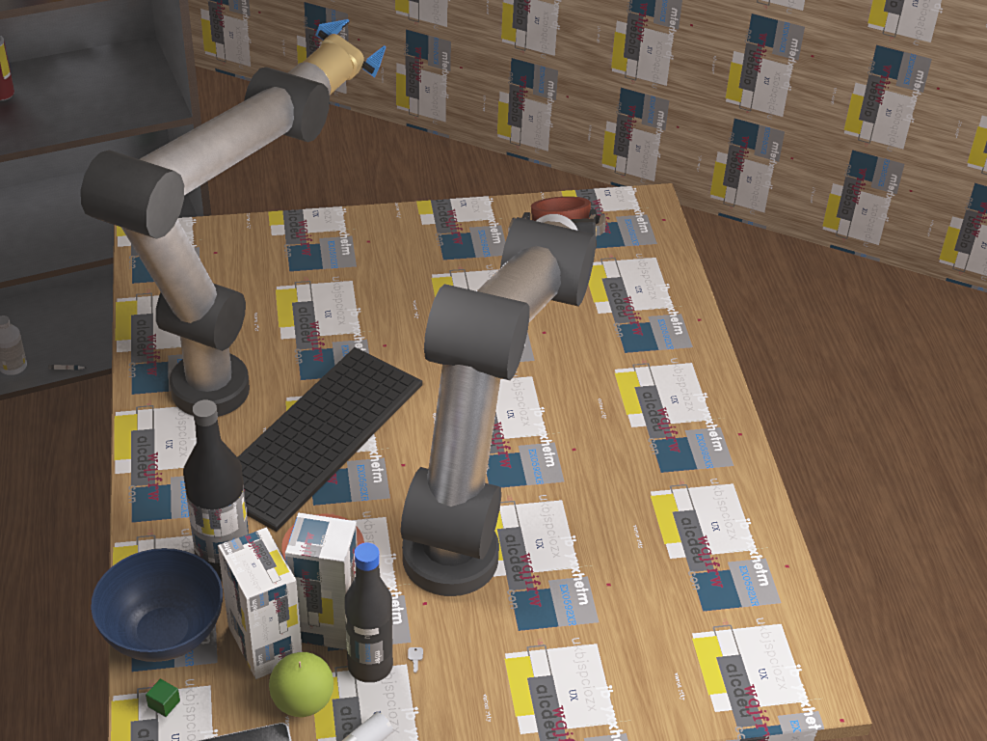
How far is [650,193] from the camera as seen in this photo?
291.2cm

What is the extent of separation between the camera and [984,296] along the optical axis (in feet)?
13.345

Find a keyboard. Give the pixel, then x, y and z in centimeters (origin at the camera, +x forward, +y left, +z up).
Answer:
(320,434), at (244.9, 25.6, -9.5)

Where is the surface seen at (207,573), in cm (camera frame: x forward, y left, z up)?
(221.3, 38.2, -27.1)

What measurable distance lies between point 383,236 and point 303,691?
3.171 feet

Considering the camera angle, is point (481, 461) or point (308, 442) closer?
point (481, 461)

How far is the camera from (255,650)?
6.944 ft

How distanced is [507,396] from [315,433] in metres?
0.304

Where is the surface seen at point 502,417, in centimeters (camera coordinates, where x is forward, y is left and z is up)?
(251.1, -1.4, -7.1)

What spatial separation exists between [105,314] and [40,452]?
436 mm

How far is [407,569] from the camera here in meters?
2.276

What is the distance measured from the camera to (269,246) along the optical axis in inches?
109.27

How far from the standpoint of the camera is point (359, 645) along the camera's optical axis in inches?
82.94

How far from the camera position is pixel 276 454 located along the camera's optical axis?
2421mm

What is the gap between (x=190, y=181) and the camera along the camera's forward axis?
2.193 meters

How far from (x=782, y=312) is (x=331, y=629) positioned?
6.898ft

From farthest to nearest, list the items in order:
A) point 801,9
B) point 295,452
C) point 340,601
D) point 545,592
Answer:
point 801,9 → point 295,452 → point 545,592 → point 340,601

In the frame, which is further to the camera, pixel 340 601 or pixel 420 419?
pixel 420 419

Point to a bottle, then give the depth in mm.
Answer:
[213, 488], 2139 mm
